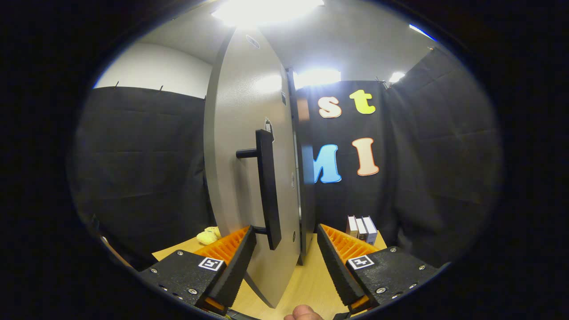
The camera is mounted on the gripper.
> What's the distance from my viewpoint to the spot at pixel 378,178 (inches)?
Approx. 35in
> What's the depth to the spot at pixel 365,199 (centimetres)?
Approx. 92cm
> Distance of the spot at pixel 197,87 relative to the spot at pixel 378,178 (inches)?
Approx. 82in
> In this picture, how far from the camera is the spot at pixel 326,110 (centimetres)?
Approx. 104cm
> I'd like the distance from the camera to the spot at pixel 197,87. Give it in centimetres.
Approx. 122cm
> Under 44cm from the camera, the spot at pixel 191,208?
No
